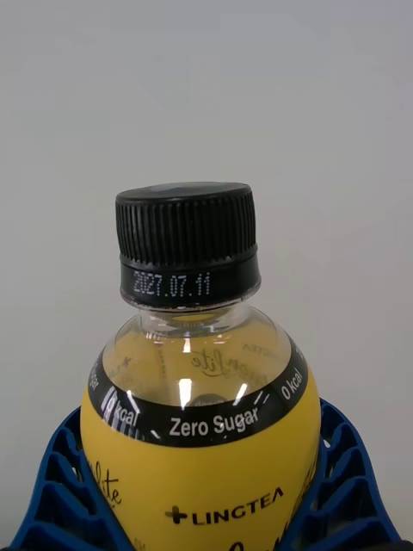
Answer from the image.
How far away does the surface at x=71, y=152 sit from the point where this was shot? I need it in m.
Approximately 0.238 metres
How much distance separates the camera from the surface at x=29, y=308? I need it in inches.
Approximately 10.4 inches
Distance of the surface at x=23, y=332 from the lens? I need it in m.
Approximately 0.269 metres
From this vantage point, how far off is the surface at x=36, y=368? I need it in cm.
Approximately 27.6 centimetres
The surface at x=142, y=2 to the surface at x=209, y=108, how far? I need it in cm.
Approximately 7.7 centimetres
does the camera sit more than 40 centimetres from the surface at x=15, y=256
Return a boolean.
False
